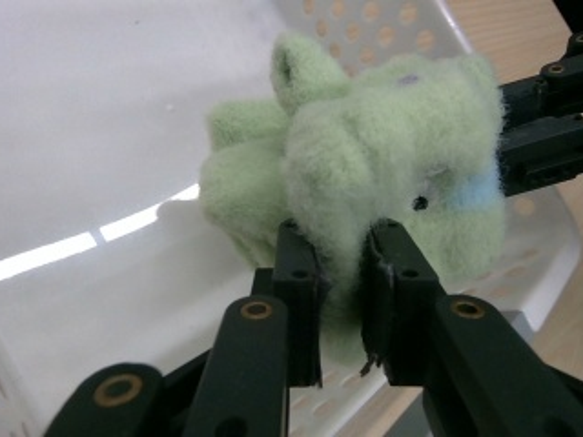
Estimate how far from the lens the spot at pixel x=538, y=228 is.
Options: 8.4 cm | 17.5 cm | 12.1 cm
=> 17.5 cm
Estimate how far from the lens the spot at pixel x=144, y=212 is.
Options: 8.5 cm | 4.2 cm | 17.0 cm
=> 17.0 cm
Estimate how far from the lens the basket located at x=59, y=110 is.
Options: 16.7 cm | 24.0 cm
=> 16.7 cm
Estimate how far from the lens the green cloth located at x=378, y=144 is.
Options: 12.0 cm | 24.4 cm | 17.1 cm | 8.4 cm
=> 8.4 cm
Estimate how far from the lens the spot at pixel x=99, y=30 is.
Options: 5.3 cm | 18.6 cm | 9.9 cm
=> 18.6 cm
